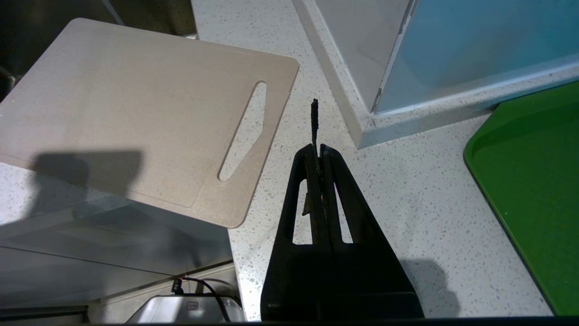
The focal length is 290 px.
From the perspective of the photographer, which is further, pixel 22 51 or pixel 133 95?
pixel 22 51

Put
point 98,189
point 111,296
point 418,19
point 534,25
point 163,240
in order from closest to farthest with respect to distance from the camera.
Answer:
point 418,19, point 534,25, point 98,189, point 163,240, point 111,296

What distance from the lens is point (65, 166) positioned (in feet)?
1.15

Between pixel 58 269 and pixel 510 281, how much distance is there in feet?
2.47

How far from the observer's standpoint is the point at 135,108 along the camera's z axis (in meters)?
0.38

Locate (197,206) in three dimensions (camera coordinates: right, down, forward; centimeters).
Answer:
(-10.3, 4.6, 32.0)

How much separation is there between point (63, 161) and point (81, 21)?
0.26 m

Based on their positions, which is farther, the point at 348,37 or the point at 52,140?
the point at 52,140

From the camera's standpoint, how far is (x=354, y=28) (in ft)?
0.94

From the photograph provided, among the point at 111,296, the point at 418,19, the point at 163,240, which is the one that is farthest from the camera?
the point at 111,296

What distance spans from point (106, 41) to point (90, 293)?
789 millimetres

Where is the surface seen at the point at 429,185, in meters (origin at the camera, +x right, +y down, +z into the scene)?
(0.154, 0.023, 0.325)

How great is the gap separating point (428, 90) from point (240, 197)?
0.23 metres

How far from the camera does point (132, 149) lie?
1.163ft

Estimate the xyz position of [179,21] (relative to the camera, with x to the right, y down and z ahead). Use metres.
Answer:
(-0.261, -0.335, 0.679)

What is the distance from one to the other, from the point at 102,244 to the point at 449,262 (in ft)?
1.79

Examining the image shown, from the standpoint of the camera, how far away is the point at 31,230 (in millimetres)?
355

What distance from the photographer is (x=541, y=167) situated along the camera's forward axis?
33.2cm

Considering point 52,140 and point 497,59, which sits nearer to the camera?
point 497,59

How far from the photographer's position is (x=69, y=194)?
33.8 cm

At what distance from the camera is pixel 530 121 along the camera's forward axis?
340 mm

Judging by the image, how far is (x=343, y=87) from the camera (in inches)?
12.58

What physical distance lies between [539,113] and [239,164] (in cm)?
35.5
